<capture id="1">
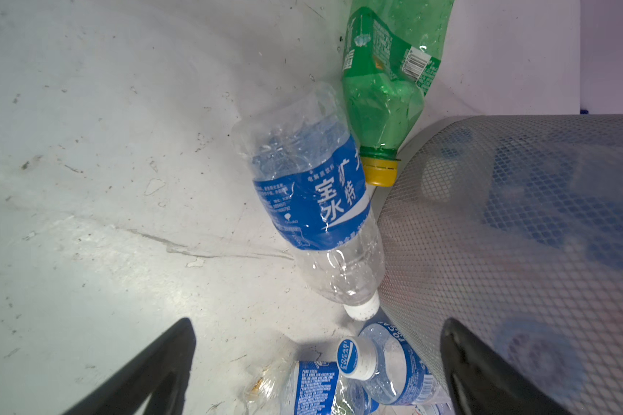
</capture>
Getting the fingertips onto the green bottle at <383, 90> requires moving 0.039 metres right, 0.075 metres up and 0.092 metres forward.
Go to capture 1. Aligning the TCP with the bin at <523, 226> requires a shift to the right.
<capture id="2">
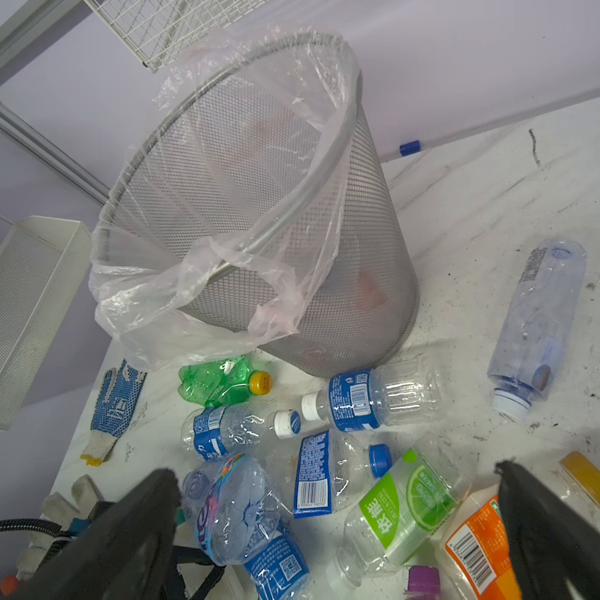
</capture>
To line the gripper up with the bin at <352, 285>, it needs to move 0.020 metres right.
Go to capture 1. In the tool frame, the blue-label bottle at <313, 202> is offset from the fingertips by 0.002 metres left, 0.030 metres up and 0.045 metres forward.
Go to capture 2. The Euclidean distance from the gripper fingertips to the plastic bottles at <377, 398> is 0.267 metres.
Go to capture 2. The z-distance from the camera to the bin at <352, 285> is 0.296 metres.
